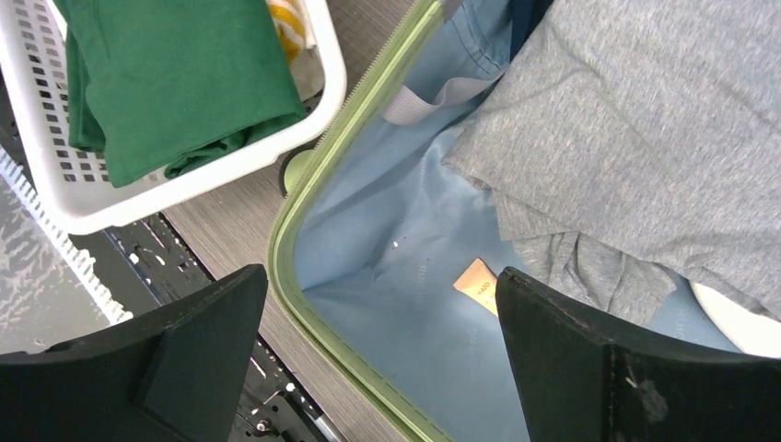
- State the distance between the gripper fingertips and the yellow-striped cloth @ (294, 37). I need it in cm. Round it.
- 22cm.
- how far is the green garment @ (182, 92) in front of gripper along the direction its pointing
I need it in cm. Round it.
- 16cm.
- Need the left-right offset of the green garment @ (182, 92) wrt the fingertips. I need it in cm. Round it.
- Left 13cm.
- left or right of the gripper, the grey garment @ (622, 133)?
- Right.
- In the approach direction, what's the distance between the fingertips and the grey garment @ (622, 133)? I need it in cm. Round it.
- 11cm.
